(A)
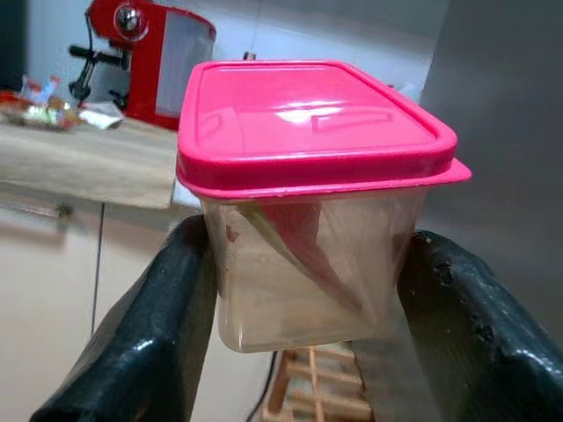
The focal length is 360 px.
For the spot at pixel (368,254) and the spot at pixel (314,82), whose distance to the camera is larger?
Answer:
That would be the spot at pixel (314,82).
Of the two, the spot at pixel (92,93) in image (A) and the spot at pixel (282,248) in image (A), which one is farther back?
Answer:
The spot at pixel (92,93) in image (A) is the more distant one.
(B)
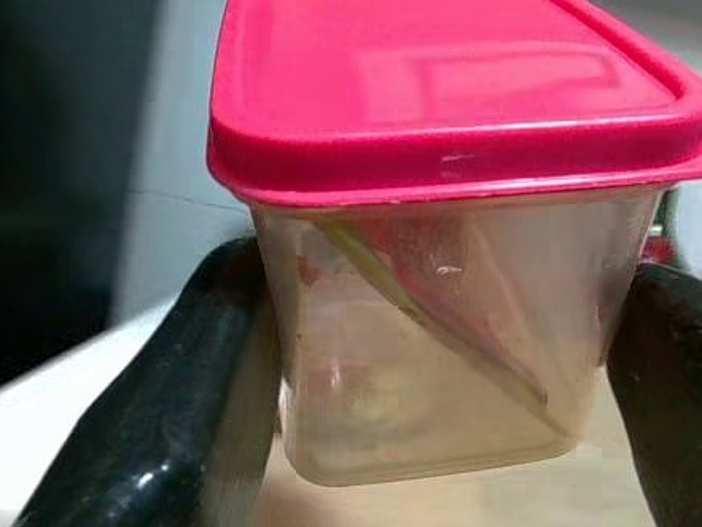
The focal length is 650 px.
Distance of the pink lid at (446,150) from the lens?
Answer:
I'd say 2.6 inches.
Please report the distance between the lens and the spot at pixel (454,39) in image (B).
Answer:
It's about 3.8 inches away.
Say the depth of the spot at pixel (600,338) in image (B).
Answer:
Estimated at 3.6 inches.
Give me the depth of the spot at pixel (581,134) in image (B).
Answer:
I'd estimate 2.7 inches.
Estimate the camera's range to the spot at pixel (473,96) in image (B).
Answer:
It's about 2.9 inches away.
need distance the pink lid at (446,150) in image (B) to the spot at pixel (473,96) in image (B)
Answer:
I'd say 0.4 inches.
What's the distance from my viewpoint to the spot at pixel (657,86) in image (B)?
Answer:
The spot at pixel (657,86) in image (B) sits about 3.0 inches away.
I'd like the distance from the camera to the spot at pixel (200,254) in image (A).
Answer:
It's roughly 3.1 inches from the lens.
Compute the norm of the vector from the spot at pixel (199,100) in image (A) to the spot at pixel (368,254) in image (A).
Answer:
It comes to 2.6 inches.
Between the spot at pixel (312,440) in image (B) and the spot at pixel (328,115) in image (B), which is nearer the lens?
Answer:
The spot at pixel (328,115) in image (B), by the look of it.
